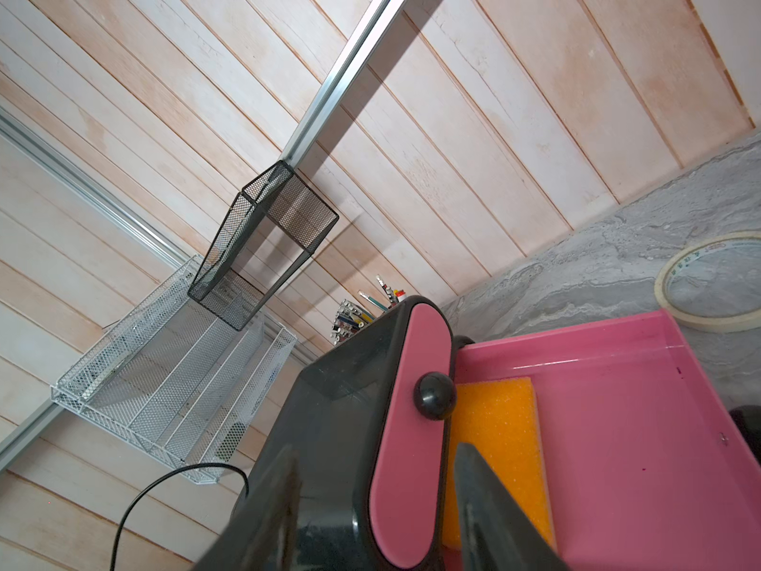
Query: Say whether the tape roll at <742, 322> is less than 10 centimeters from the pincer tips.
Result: no
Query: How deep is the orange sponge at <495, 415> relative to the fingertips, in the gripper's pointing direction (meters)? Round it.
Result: 0.13
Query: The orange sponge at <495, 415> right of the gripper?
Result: yes
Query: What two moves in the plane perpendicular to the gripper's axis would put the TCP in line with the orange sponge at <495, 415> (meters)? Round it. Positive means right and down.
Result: [0.09, 0.12]
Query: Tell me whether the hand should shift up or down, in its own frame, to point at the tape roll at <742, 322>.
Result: down
